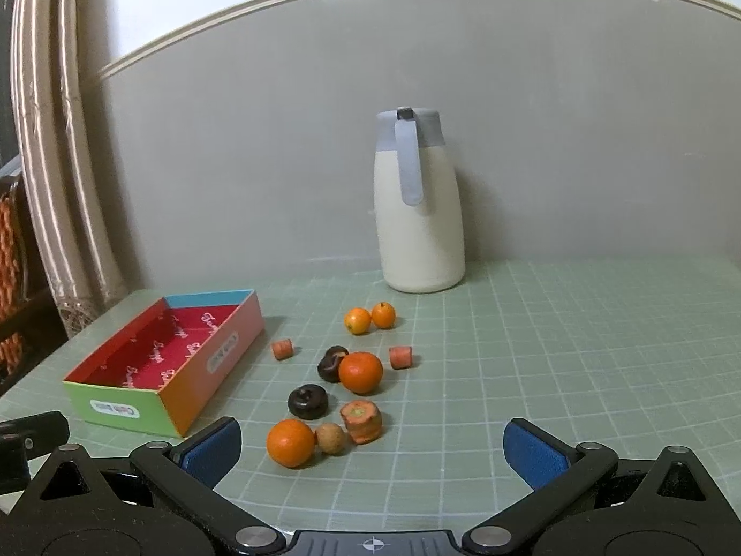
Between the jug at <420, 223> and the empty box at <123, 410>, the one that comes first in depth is the empty box.
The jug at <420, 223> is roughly 12.2 cm across.
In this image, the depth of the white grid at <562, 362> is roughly 38.1 cm.
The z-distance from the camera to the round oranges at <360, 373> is 36.9 cm.
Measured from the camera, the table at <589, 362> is 37.4 cm away.
